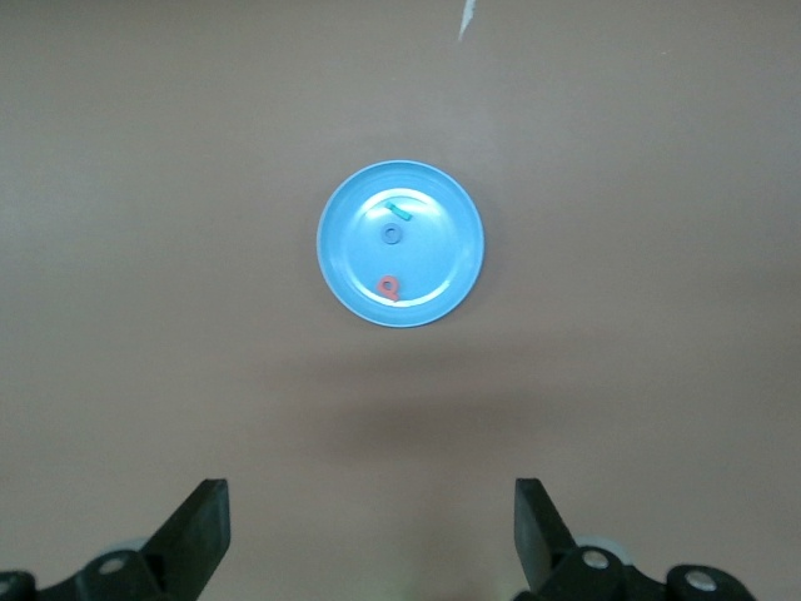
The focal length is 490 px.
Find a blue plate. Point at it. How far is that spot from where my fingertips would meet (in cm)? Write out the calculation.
Where the fingertips would meet: at (373, 489), depth ≈ 16.4 cm
Blue plate: at (438, 212), depth ≈ 58.3 cm
Forward = object depth - fingertip depth = 58.3 - 16.4 = 41.9 cm
Right of the fingertips ≈ 5.1 cm
Down from the fingertips ≈ -17.5 cm
Straight-line distance = √(forward² + right² + down²) = √(41.9² + 5.1² + (-17.5)²) = 45.7 cm
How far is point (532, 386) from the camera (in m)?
0.618
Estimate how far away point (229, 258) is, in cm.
61.6
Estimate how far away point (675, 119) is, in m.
0.561
